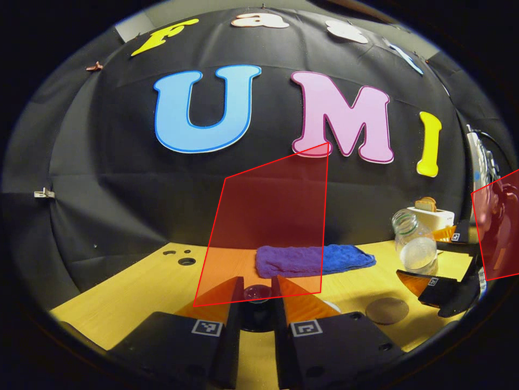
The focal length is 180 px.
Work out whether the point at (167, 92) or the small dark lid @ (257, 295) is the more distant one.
point at (167, 92)

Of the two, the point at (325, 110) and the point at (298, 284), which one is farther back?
point at (325, 110)

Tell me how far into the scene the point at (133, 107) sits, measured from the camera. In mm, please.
366

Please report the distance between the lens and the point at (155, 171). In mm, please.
441

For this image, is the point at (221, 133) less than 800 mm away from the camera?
yes

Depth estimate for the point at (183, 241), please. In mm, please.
570

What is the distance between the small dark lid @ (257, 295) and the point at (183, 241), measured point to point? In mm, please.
542

